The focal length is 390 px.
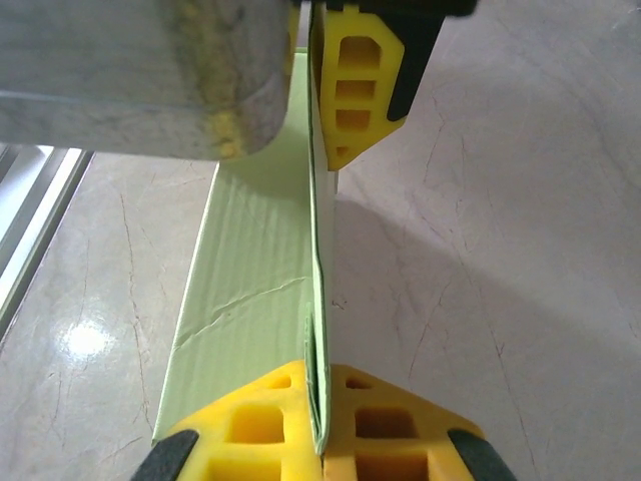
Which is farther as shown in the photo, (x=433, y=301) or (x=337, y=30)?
(x=433, y=301)

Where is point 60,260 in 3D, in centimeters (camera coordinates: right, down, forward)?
(-14.3, 1.0, 21.8)

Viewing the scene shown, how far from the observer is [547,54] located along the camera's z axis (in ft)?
1.09

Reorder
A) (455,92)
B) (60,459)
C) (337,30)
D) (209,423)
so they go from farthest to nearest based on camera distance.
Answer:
(455,92) > (60,459) > (337,30) > (209,423)

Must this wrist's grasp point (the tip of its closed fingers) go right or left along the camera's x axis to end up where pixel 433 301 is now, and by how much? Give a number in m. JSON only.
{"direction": "right", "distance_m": 0.064}

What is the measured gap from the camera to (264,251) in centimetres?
11.6

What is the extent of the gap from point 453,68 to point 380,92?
0.816 ft

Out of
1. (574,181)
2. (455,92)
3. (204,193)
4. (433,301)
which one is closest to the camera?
(433,301)

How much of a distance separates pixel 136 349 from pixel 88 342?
0.03 meters

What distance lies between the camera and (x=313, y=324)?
0.334ft

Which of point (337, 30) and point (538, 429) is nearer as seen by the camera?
point (337, 30)

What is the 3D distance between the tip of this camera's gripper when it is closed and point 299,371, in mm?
10

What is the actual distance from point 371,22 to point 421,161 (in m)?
0.19

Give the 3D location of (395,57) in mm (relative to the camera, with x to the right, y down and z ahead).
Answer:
(20, -46, 97)

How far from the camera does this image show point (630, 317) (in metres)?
0.22

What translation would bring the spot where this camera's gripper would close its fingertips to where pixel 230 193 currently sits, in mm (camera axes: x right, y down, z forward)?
(-28, -50, 31)

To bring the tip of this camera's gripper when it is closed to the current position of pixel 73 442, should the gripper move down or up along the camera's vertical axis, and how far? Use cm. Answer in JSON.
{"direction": "down", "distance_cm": 5.5}

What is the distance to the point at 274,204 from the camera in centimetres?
12.3

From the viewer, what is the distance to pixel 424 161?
267 mm

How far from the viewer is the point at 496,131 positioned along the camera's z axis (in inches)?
11.18

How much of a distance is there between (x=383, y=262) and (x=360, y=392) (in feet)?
0.51

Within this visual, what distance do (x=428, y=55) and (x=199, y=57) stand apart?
83 mm

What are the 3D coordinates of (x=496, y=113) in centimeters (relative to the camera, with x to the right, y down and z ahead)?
(13.5, -9.6, 29.3)

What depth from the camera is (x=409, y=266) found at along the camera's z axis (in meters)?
0.23

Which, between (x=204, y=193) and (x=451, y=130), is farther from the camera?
(x=451, y=130)

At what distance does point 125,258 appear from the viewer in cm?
22.1
